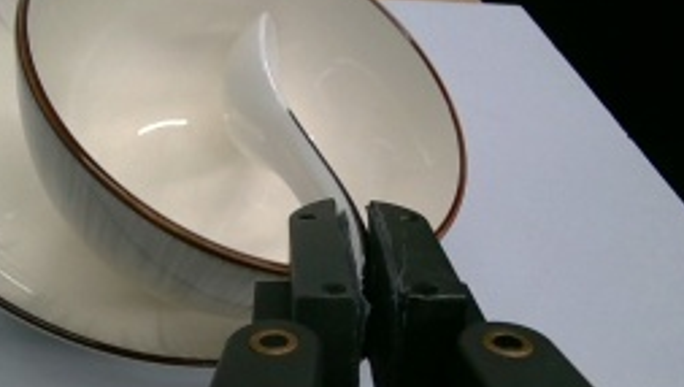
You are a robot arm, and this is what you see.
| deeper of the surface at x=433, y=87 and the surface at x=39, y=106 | the surface at x=433, y=87 |
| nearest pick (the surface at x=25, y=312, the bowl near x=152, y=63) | the surface at x=25, y=312 |
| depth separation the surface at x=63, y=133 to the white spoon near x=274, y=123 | 0.048 m |
